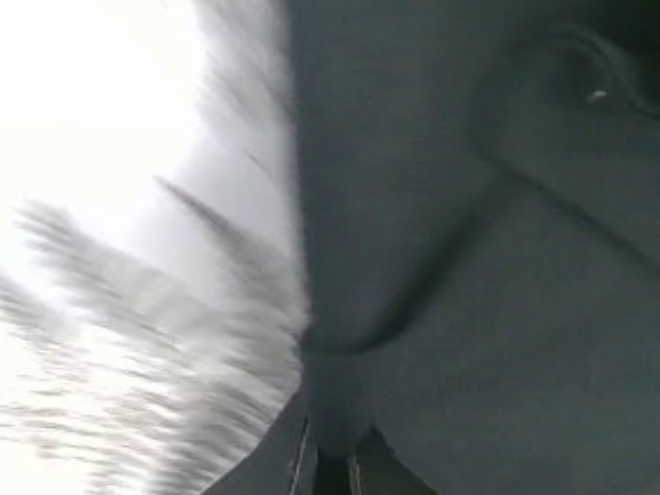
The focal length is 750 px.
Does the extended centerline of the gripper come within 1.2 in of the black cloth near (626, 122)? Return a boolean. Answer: False
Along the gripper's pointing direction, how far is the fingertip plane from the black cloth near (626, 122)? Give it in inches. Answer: 1.6
